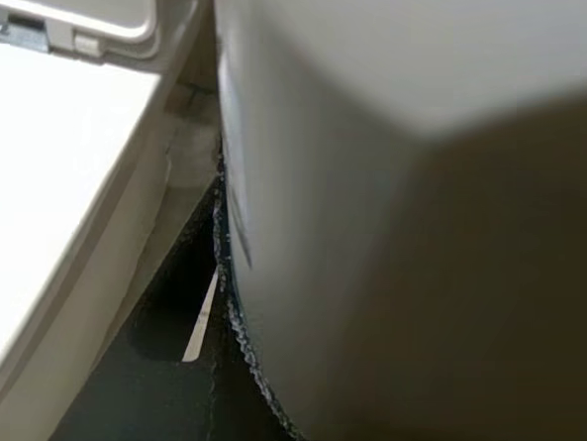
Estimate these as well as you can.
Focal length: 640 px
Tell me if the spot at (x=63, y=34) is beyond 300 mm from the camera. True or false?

true

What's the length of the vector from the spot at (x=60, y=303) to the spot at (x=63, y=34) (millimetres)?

205 mm

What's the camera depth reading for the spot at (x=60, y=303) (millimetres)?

472 mm

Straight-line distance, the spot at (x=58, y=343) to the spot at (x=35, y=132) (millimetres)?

164 mm

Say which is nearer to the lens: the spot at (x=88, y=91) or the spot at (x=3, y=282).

the spot at (x=3, y=282)

